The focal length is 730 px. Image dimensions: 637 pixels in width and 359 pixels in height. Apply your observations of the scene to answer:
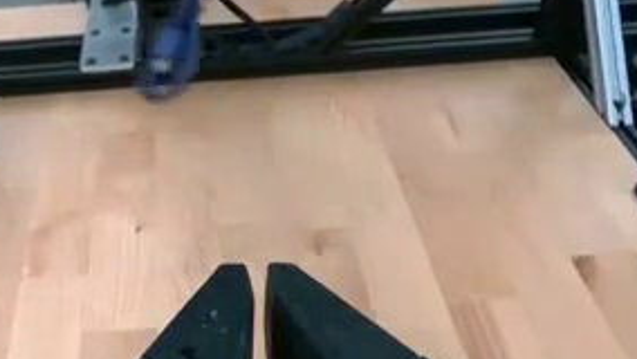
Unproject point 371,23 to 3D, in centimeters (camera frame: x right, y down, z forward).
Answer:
(4.8, -15.1, 72.7)

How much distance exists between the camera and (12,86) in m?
0.642

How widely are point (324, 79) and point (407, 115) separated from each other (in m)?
0.089

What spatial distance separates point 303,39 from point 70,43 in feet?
0.746

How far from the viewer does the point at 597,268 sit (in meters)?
0.524

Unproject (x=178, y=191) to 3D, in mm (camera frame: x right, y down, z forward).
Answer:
(-110, 10, 558)

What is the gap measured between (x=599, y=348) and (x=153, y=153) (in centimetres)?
35.0

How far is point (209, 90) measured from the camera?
667mm

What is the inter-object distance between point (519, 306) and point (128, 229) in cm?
27.0

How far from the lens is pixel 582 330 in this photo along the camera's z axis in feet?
1.577

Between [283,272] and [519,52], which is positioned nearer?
[283,272]

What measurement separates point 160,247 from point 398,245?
0.168 metres

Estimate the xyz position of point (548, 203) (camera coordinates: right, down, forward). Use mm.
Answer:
(165, 17, 572)

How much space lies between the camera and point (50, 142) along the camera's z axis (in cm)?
59.8

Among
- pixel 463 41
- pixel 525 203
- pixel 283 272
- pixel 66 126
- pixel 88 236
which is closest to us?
pixel 283 272

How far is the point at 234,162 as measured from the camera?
1.930ft

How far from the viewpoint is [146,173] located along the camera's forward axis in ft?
1.880

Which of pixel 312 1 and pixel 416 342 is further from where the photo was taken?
pixel 312 1

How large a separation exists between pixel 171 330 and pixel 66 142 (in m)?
0.556

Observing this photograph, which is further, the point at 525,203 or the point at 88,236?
the point at 525,203

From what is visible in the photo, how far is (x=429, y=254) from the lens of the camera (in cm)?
52.3

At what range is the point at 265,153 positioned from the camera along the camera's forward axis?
0.600 meters

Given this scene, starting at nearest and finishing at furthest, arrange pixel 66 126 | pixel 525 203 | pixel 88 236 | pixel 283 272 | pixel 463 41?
pixel 283 272, pixel 88 236, pixel 525 203, pixel 66 126, pixel 463 41
